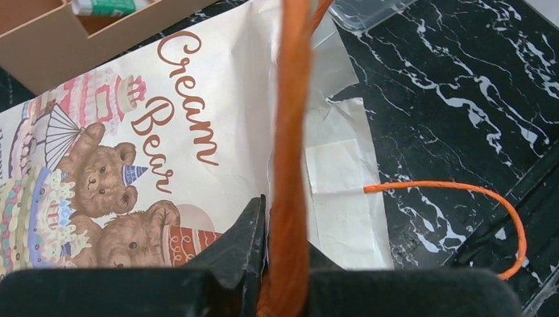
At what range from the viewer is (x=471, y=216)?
358 millimetres

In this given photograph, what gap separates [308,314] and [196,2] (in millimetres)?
439

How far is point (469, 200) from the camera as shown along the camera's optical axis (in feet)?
1.195

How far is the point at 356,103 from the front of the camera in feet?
1.258

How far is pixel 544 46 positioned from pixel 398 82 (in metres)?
0.199

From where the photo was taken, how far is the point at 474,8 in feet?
1.471

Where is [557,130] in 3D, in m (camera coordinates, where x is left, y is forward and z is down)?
(-0.314, 0.397, -0.032)

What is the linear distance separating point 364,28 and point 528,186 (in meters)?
0.254

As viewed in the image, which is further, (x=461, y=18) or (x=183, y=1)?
(x=461, y=18)

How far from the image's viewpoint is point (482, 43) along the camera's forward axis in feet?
1.412

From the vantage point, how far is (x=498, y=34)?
1.433 ft

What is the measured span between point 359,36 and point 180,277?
1.424 feet

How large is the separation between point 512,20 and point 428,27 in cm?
11.1

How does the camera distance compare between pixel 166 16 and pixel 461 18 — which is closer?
pixel 166 16

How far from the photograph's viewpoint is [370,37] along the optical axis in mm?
425

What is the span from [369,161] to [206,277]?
13.80 inches

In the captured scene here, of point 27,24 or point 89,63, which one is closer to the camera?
point 27,24

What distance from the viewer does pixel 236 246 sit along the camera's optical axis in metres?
0.091

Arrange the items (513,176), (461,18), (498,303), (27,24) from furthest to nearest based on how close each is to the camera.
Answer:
(461,18)
(513,176)
(27,24)
(498,303)

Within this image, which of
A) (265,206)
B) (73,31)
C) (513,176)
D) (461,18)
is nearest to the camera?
(265,206)

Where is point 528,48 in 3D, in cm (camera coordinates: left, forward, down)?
(-30.6, 43.2, -13.5)

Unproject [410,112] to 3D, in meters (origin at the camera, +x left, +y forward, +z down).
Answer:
(-0.146, 0.394, -0.051)

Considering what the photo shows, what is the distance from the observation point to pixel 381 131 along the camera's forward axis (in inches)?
15.11
